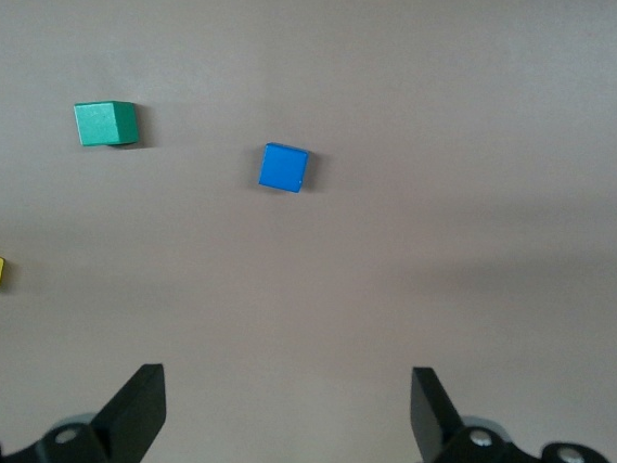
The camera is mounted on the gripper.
If the picture were rotated 270 degrees clockwise, would the blue block near (285, 163) appear above or below the green cube near (106, 123)? above
If a scanner swept across the photo starting from its right edge, which would it reach first, the green cube near (106, 123) or the blue block near (285, 163)? the blue block
